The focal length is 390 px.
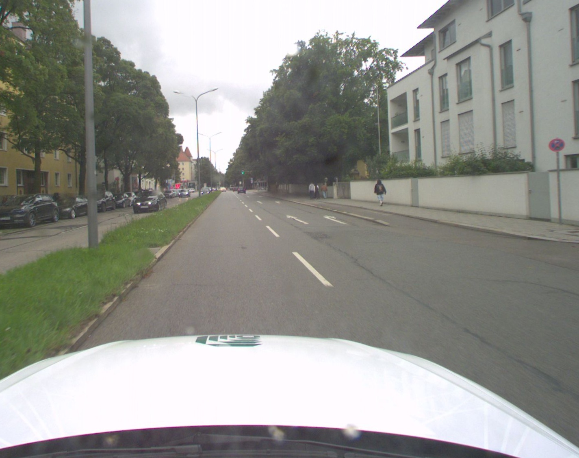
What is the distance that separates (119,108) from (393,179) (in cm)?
2029

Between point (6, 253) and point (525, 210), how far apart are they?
1696cm

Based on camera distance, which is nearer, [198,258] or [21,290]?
[21,290]

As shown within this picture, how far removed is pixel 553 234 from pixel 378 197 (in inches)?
648

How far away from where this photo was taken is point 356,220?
18.5 m

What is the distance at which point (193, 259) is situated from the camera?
8434mm

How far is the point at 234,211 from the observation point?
949 inches

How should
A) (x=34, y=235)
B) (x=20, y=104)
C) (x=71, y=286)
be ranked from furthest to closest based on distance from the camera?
(x=20, y=104) → (x=34, y=235) → (x=71, y=286)

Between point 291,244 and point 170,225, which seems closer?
point 291,244

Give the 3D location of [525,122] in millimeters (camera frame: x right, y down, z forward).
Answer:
(10710, -4984, 20062)

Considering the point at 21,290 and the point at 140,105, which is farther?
the point at 140,105

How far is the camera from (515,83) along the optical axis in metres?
20.4

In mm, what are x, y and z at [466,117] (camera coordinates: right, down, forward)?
(9631, -6224, 23524)

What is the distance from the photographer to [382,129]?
42383 mm

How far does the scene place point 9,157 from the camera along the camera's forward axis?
102 ft

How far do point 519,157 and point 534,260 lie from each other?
10.3 meters

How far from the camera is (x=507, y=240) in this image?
1194 centimetres

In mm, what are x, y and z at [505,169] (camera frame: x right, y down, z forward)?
(8307, -2432, 17100)

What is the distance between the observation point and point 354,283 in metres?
6.47

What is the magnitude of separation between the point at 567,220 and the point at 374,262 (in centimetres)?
898

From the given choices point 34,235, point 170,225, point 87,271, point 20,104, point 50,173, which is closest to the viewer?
point 87,271

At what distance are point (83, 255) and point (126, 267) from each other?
0.89 metres

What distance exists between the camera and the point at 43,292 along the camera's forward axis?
4.06m
